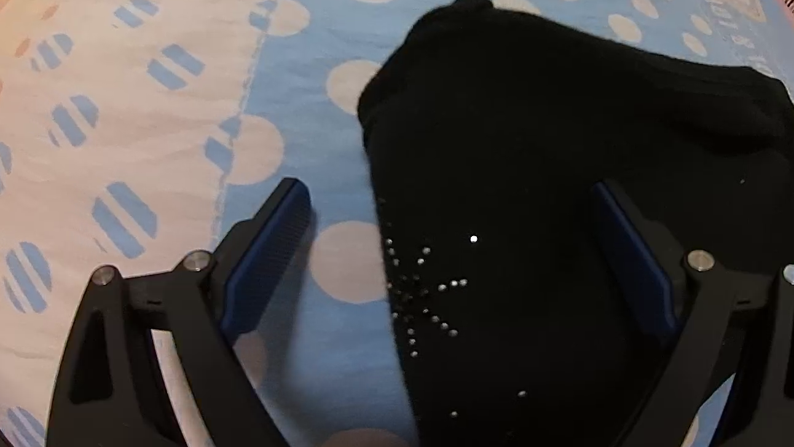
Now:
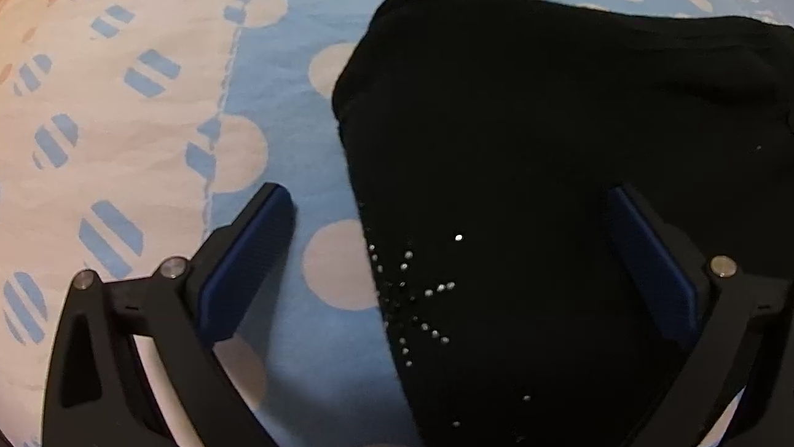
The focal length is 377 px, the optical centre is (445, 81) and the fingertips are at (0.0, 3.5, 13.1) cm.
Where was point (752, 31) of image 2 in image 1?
[755, 82]
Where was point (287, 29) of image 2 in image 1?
[307, 41]
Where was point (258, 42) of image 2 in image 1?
[279, 50]
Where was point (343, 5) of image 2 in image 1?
[360, 24]
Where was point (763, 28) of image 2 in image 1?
[761, 80]
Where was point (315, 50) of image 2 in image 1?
[333, 64]
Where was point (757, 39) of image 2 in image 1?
[756, 90]
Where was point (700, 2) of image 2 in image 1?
[695, 46]
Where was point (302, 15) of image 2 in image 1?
[322, 29]
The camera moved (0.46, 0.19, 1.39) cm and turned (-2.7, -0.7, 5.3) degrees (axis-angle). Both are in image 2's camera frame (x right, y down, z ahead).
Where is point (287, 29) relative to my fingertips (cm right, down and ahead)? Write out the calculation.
Same point in image 1: (307, 41)
Lens distortion: too large to triangulate
Estimated depth ≈ 15.3 cm
Right of the camera ≈ -6.9 cm
Down from the camera ≈ -2.2 cm
From the fingertips = (right, down, depth) - fingertips = (-6.9, -2.2, 15.3) - (0.0, 3.5, 13.1) = (-6.9, -5.7, 2.2) cm
Is that point where the fingertips would close? no
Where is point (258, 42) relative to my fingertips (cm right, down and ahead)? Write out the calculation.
Same point in image 1: (279, 50)
Lens distortion: too large to triangulate
Estimated depth ≈ 14.5 cm
Right of the camera ≈ -7.9 cm
Down from the camera ≈ -1.6 cm
From the fingertips = (right, down, depth) - fingertips = (-7.9, -1.6, 14.5) - (0.0, 3.5, 13.1) = (-7.9, -5.1, 1.4) cm
Is that point where the fingertips would close? no
